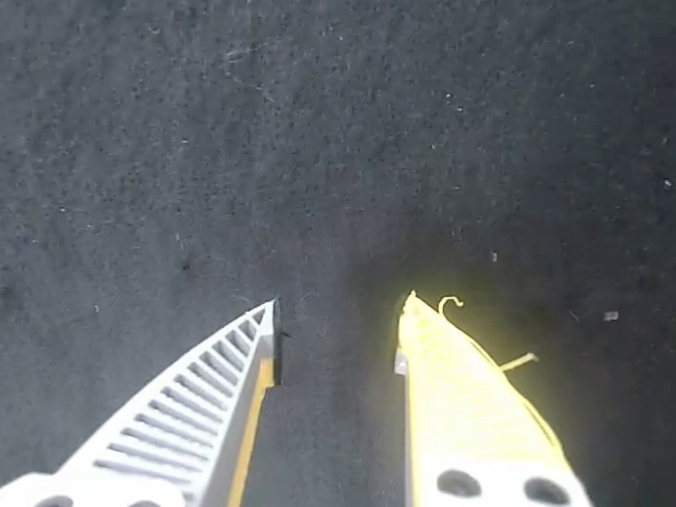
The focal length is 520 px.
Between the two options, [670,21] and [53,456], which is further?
[53,456]

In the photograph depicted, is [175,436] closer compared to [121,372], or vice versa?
[175,436]

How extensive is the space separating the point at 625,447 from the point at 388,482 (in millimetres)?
69

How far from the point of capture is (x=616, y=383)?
0.498 feet

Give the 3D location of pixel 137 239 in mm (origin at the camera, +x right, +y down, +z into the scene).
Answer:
(-61, -4, 157)

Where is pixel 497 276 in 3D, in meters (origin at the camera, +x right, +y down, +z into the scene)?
(0.046, 0.007, 0.151)

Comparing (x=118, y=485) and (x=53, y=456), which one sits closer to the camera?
(x=118, y=485)

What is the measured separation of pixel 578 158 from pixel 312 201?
76 mm

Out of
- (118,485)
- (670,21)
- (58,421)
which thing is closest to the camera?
(118,485)

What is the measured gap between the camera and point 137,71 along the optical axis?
152 mm

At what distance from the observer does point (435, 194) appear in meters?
0.150

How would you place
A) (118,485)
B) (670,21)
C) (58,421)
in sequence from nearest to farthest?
(118,485) → (670,21) → (58,421)

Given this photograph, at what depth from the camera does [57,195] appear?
157 millimetres

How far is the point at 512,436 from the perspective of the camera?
0.270 feet

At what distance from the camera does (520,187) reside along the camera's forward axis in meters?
0.149

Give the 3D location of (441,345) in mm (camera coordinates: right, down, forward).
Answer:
(22, 19, 109)

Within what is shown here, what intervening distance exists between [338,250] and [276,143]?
0.036 meters

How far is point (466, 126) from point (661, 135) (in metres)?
0.054

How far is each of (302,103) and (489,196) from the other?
0.060 meters

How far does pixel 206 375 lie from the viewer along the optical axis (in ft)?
0.332

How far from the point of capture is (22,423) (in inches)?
6.50

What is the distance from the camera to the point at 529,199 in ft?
0.489

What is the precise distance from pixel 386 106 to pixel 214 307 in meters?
0.078
